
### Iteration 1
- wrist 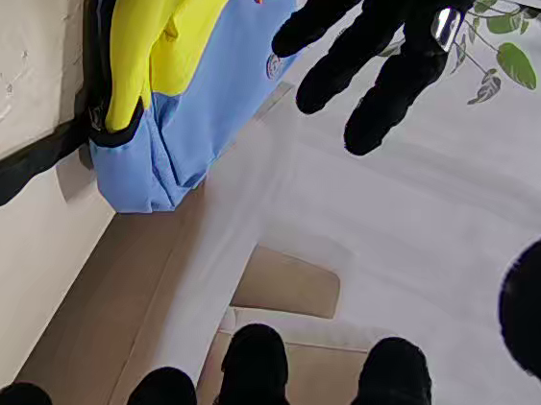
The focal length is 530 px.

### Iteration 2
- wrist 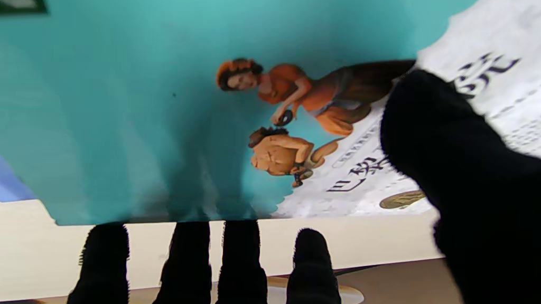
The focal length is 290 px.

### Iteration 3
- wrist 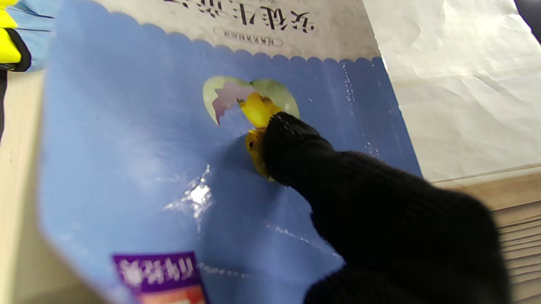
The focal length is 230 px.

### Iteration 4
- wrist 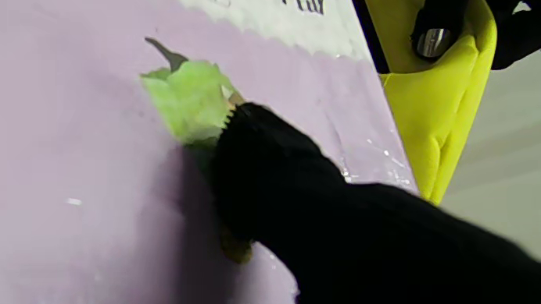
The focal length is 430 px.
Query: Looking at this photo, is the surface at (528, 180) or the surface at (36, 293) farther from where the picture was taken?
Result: The surface at (528, 180) is the farther one.
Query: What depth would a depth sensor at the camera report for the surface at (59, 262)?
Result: 75 mm, roughly.
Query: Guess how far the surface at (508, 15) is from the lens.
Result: Estimated at 263 mm.
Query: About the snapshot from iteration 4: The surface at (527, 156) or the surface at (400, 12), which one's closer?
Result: Going with the surface at (400, 12).
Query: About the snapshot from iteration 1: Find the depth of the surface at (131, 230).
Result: It's 645 mm away.
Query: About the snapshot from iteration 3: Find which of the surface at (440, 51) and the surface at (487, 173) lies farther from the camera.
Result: The surface at (440, 51).
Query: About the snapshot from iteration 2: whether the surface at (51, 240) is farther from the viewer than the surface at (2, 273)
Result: no
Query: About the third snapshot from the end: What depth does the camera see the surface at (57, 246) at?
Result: 193 mm or so.
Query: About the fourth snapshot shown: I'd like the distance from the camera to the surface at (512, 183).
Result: It's about 671 mm away.
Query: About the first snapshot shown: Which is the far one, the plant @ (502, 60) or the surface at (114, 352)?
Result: I'd go with the plant @ (502, 60).
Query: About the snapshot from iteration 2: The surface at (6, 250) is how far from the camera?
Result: That's 188 mm.
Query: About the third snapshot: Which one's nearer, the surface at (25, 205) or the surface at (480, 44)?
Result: It looks like the surface at (25, 205) is nearer.
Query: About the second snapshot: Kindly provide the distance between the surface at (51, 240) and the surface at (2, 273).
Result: Best guess: 86 mm.
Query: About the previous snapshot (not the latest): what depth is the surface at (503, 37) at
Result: Roughly 565 mm from the viewpoint.
